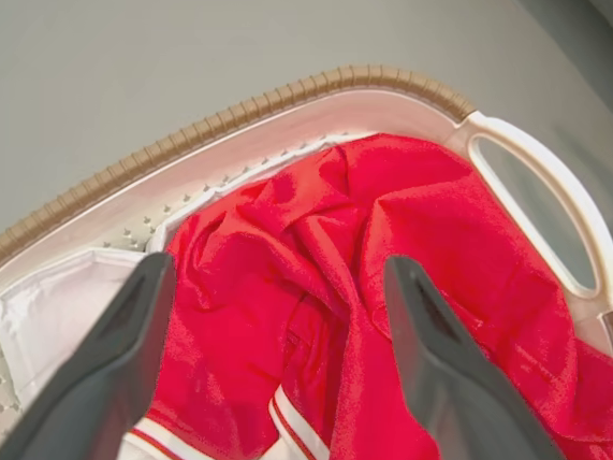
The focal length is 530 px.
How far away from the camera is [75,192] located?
9.25 inches

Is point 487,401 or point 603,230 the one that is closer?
point 487,401

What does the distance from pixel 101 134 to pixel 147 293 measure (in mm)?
357

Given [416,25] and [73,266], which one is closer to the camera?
[73,266]

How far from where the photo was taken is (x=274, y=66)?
457mm

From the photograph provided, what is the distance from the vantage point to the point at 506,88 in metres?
0.48

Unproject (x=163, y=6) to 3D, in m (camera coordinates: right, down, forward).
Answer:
(-0.124, -0.194, 0.462)

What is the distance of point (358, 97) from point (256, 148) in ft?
0.20

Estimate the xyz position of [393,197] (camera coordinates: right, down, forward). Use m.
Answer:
(0.046, -0.017, 0.287)

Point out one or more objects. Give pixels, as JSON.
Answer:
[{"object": "red clothing", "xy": [326, 301]}]

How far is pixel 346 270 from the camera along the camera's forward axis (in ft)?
0.84

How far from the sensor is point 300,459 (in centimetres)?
28.6

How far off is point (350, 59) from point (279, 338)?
0.27 metres

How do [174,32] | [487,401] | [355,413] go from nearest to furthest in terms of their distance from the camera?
[487,401]
[355,413]
[174,32]

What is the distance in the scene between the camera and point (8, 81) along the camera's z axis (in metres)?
0.42

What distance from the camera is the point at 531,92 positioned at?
48.2cm

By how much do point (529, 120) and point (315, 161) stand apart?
0.26 meters

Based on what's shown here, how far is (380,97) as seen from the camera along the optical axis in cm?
29.0
